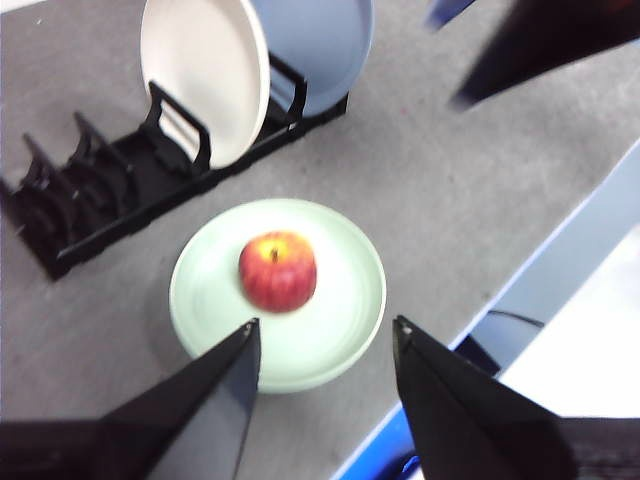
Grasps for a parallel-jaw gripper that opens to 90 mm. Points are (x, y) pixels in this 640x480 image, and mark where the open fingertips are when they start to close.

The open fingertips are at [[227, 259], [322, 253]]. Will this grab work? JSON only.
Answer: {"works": true}

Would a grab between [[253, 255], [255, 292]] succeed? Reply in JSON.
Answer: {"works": false, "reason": "too_narrow"}

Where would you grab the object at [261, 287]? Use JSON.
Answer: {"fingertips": [[228, 269], [326, 277]]}

